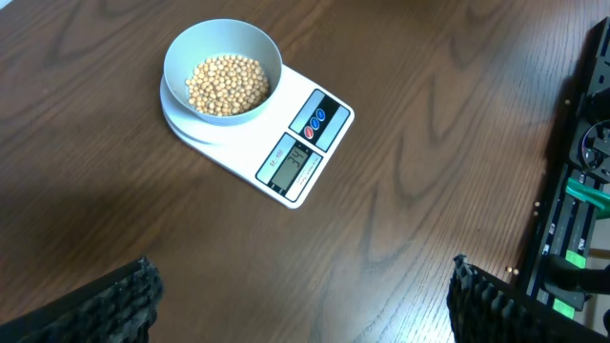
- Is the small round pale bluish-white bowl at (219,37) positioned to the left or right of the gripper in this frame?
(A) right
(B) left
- (B) left
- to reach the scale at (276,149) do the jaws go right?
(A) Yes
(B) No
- (B) No
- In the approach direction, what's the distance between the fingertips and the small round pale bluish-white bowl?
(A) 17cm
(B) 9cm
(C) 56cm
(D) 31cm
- (D) 31cm
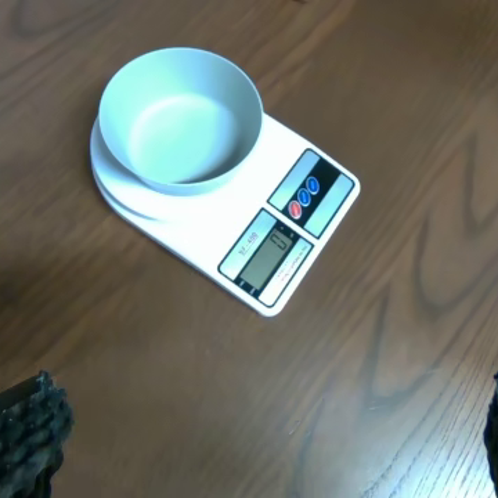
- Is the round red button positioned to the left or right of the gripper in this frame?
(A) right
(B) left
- (A) right
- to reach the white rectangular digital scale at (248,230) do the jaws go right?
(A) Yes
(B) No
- (B) No
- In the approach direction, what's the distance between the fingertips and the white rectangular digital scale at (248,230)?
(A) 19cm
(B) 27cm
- (B) 27cm
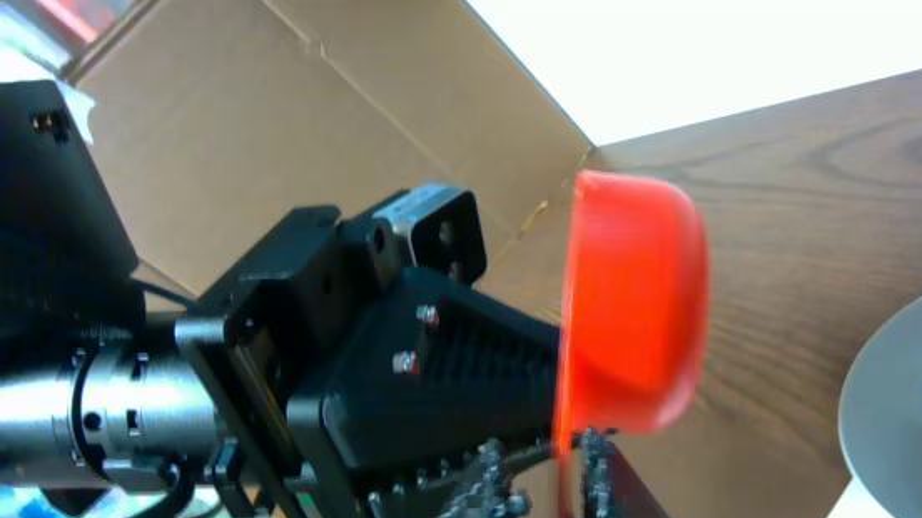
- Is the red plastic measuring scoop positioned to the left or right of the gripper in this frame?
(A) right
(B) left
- (A) right
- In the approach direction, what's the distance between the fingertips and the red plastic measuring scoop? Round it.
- 2cm
